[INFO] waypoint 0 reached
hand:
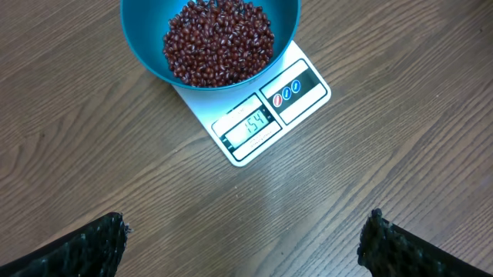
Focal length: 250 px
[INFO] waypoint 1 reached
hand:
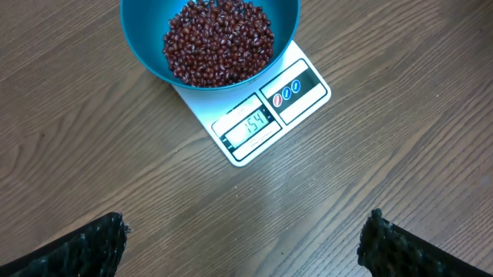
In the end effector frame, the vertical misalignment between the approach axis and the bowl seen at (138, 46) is 1.9 inches up.
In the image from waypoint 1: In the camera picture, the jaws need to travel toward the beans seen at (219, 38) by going up.
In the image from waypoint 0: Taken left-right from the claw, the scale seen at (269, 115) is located 1.0 inches right.
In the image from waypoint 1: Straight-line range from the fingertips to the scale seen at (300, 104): 9.2 inches.
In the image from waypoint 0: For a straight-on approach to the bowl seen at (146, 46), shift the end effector 4.0 inches left and 1.8 inches up.
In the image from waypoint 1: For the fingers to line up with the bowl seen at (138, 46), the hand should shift 4.0 inches left.
